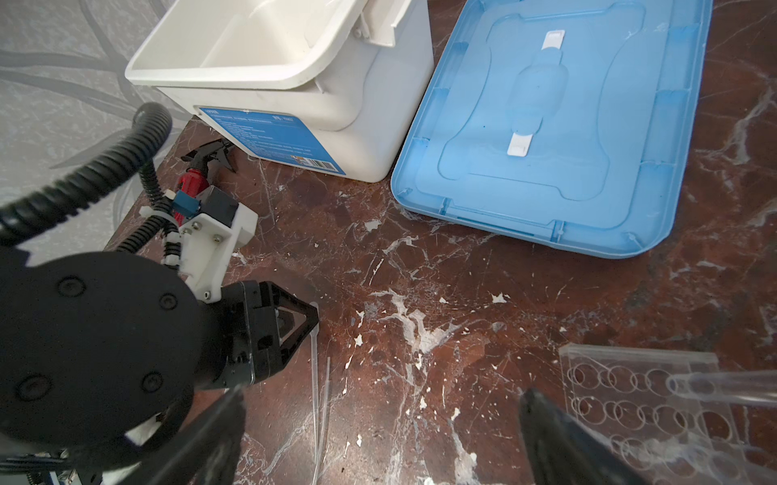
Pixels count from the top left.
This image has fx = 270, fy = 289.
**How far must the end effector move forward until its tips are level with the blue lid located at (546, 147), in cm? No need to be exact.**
23 cm

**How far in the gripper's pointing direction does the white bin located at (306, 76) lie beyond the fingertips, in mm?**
157 mm

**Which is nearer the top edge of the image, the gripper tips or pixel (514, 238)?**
pixel (514, 238)

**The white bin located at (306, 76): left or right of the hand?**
left

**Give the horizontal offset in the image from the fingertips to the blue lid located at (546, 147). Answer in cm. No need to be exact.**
17 cm to the right

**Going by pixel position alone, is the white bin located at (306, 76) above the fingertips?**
yes

